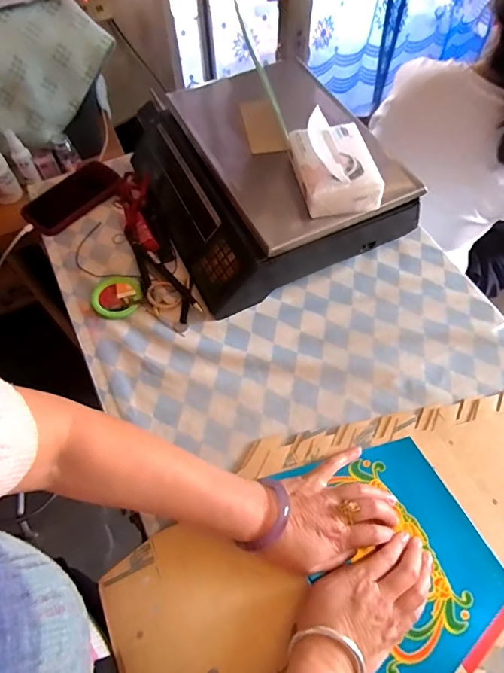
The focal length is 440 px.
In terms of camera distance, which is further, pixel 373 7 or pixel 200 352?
pixel 373 7

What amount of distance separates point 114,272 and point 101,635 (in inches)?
17.40

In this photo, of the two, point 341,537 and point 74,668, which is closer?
point 74,668

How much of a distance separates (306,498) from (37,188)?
65.5 centimetres

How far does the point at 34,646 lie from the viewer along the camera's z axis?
214 millimetres

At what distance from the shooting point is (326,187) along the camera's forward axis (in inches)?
20.17

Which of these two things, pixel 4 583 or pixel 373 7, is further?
pixel 373 7

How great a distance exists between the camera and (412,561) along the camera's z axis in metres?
0.41

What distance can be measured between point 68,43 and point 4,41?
0.11 meters

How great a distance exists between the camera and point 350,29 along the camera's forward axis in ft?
5.63

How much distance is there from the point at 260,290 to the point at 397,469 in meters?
0.27

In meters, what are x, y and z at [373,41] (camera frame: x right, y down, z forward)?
(0.497, -1.205, 1.796)

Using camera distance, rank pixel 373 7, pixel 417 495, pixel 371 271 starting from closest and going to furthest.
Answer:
pixel 417 495, pixel 371 271, pixel 373 7

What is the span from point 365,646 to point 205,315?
0.40m

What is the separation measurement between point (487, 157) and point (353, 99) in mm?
1431

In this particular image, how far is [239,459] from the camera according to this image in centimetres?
49.9

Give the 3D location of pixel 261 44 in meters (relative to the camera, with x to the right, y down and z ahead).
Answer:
(0.037, -1.146, 1.725)

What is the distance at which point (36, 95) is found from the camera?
811 mm

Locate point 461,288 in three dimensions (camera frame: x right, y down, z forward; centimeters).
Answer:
(29.6, -6.8, 62.1)

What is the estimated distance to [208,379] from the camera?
0.55m

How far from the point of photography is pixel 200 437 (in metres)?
0.51

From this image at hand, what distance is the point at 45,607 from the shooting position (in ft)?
0.75

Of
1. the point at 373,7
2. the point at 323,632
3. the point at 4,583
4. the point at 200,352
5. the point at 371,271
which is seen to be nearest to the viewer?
the point at 4,583
